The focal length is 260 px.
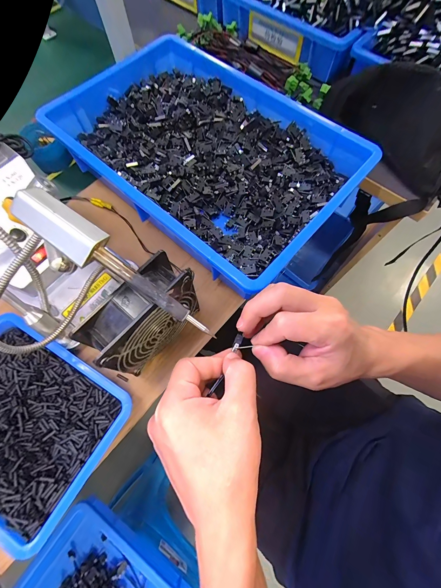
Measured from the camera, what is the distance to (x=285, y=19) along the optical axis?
498 millimetres

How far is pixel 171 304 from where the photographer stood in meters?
0.23

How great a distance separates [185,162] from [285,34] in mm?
354

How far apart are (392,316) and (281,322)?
1.18 meters

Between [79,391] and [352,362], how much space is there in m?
0.30

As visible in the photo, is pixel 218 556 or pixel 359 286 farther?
pixel 359 286

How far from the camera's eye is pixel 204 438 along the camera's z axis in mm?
179

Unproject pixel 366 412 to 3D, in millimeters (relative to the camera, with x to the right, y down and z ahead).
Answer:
(218, 177, 394)

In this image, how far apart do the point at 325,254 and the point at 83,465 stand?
102.9cm

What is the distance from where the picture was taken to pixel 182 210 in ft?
1.30

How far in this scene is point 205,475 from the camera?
0.565 ft

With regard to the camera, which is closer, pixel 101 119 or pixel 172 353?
pixel 172 353

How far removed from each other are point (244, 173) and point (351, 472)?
1.478 ft

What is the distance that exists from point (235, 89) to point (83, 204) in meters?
0.32

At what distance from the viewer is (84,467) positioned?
287 mm

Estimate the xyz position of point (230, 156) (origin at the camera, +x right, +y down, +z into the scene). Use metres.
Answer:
(0.017, -0.223, 0.428)

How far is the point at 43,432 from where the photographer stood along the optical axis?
0.30 meters

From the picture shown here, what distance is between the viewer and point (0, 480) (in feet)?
0.92

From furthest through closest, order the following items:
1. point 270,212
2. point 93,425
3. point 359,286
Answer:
point 359,286, point 270,212, point 93,425

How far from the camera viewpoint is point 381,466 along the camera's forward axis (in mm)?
321

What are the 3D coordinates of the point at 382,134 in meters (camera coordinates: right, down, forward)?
(0.274, -0.270, 0.447)

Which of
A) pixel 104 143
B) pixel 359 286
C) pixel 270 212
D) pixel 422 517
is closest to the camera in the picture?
pixel 422 517

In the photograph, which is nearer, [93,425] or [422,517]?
[422,517]
